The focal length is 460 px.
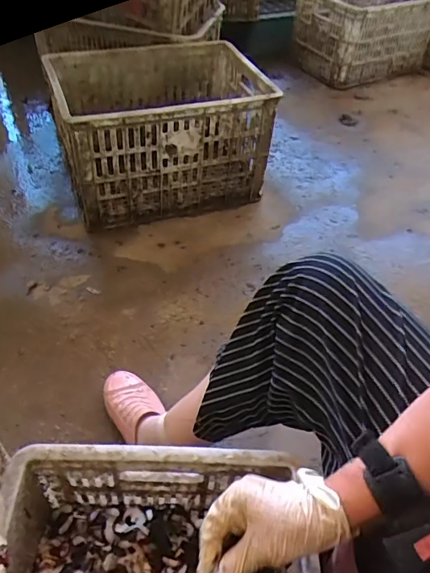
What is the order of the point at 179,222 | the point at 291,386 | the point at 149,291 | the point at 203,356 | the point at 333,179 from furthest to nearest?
1. the point at 333,179
2. the point at 179,222
3. the point at 149,291
4. the point at 203,356
5. the point at 291,386

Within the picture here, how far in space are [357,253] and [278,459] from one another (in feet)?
2.56

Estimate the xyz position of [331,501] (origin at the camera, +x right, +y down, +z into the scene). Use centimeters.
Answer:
(9.1, 16.9, 35.9)

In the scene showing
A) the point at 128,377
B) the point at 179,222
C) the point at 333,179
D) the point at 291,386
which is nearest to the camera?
the point at 291,386

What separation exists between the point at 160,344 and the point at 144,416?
0.740ft

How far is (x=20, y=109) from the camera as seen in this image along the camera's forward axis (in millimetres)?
1627

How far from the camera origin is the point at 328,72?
6.683 ft

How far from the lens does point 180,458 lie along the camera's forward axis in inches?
19.69

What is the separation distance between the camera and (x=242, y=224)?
1.25m

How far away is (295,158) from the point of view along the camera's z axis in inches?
59.81

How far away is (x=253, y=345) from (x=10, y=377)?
1.807 feet

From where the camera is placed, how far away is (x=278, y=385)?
0.52 m

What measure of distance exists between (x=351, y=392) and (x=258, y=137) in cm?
89.7

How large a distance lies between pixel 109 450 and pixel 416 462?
30.9 centimetres

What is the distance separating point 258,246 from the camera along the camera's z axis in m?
1.19

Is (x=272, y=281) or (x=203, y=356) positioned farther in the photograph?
(x=203, y=356)

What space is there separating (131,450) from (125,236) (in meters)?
0.74

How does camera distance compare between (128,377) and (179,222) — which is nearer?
(128,377)

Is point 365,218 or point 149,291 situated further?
point 365,218

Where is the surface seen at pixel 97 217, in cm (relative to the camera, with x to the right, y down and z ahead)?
(-29.1, -17.1, 113.5)

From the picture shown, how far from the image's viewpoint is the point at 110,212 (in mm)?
1162

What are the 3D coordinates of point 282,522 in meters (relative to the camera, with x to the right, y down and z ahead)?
(0.053, 0.188, 0.363)

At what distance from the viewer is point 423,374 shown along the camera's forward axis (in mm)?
436
